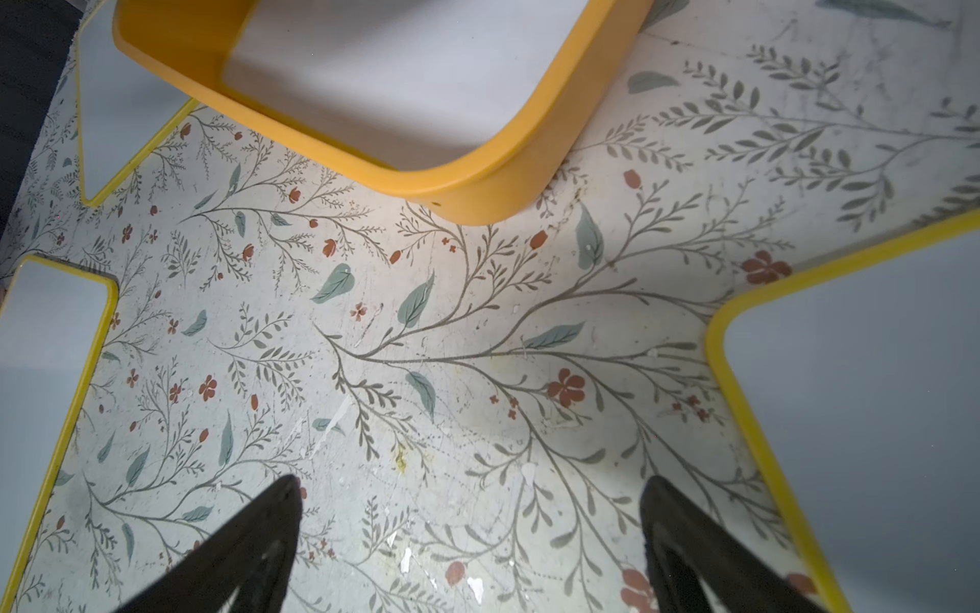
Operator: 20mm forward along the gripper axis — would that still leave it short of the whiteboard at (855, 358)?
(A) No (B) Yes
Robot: B
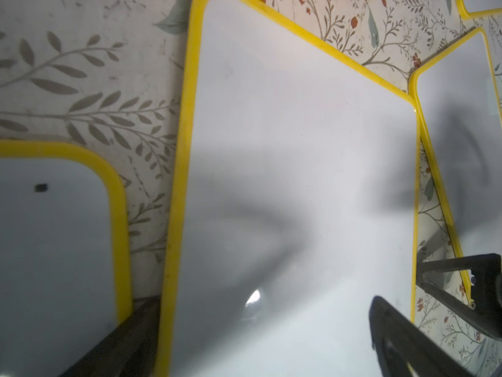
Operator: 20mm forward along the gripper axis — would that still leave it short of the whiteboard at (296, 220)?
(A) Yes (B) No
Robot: A
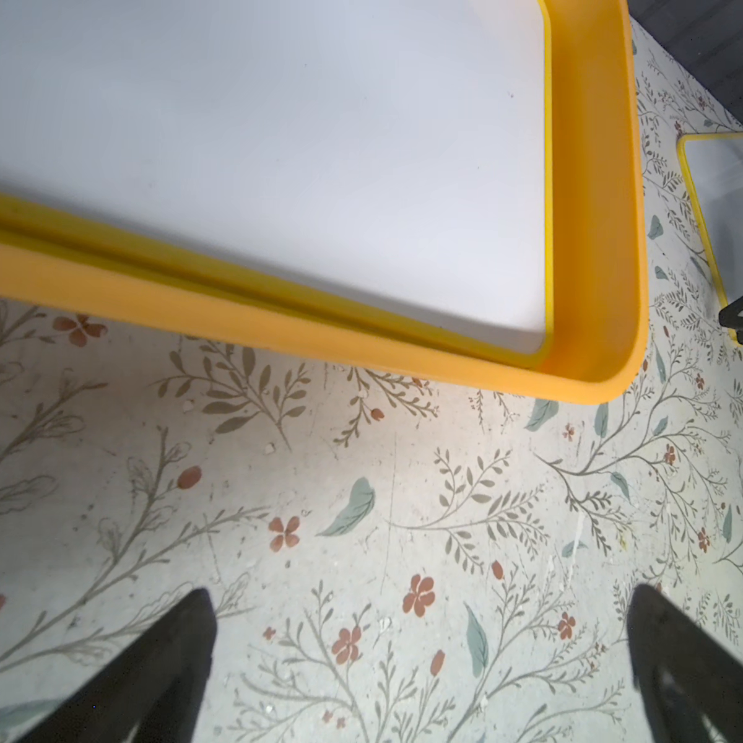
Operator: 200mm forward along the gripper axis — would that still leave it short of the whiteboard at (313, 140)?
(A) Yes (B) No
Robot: B
